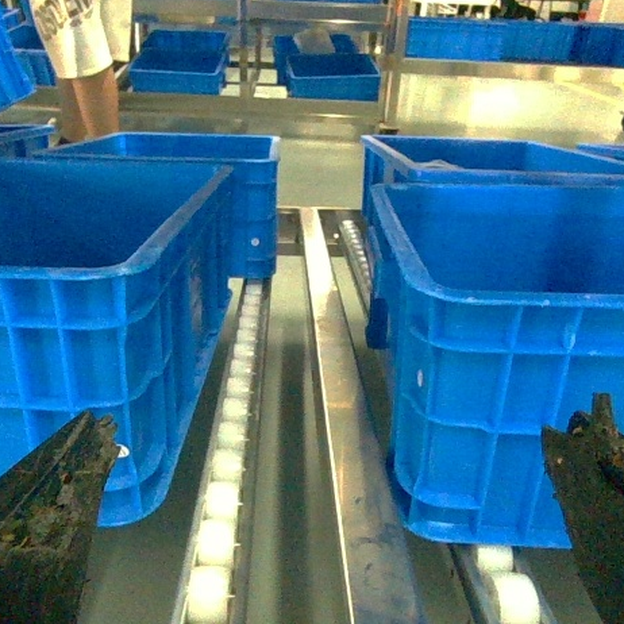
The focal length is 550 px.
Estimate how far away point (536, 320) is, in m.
0.267
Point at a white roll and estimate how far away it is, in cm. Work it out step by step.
Pixel: (512, 593)
Endpoints: (490, 597), (538, 597)
Apparent span = 538 − 490 = 48 px
True span ≈ 2.6 cm
Distance = focal length × true span / apparent span = 550 × 2.6 / 48 = 29.8 cm
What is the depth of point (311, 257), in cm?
80.9
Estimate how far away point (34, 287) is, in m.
0.267
